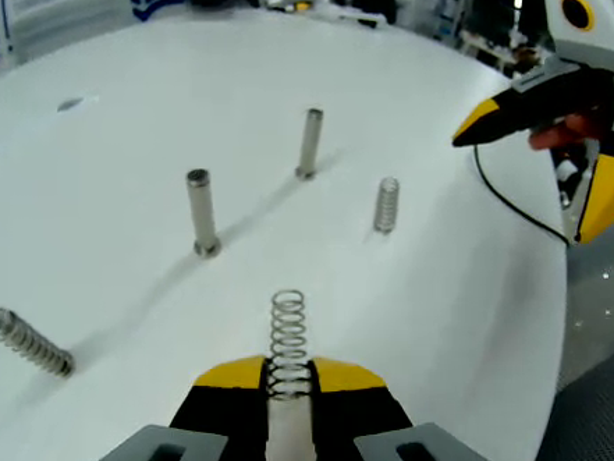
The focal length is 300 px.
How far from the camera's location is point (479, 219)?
244 mm

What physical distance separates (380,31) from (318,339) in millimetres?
1218

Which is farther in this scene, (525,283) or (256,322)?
(525,283)

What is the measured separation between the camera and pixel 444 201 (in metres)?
0.251

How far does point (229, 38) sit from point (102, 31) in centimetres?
52.2

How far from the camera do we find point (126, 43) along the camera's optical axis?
1.626 feet

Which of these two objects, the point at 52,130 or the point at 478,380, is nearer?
the point at 478,380

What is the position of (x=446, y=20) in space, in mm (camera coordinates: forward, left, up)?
(2579, -1731, 2455)

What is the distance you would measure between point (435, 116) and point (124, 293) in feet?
1.445

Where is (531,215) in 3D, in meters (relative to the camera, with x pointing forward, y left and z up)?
(0.269, -0.259, 0.014)

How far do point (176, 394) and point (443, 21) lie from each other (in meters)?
3.858

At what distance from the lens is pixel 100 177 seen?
200mm

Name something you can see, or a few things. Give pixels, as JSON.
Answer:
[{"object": "held spring", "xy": [287, 340]}]

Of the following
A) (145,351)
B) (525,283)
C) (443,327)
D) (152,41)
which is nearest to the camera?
(145,351)

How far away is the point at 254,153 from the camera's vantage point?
24.9 cm

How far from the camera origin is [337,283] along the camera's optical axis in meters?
0.176

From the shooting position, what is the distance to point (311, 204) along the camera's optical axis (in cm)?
21.8

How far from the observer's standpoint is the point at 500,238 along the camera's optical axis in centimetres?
23.1
